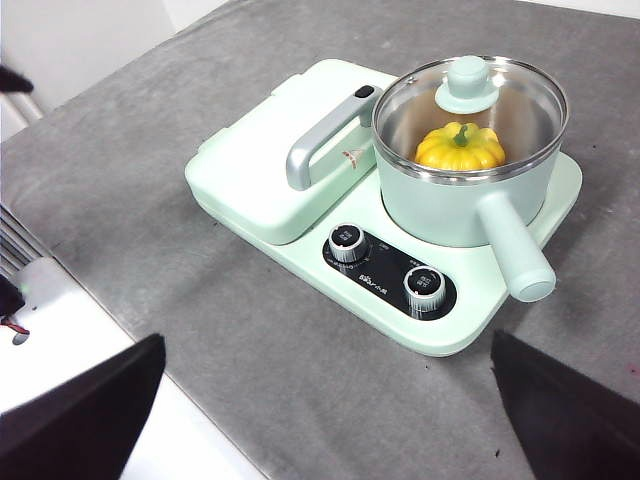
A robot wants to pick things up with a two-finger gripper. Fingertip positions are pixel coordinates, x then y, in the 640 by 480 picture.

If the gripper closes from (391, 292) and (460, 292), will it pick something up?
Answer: Yes

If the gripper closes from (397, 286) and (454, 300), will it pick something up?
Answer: Yes

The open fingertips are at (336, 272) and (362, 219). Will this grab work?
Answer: No

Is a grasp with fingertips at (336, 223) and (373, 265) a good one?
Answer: Yes

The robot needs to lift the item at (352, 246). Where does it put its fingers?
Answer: [[326, 228], [375, 262]]

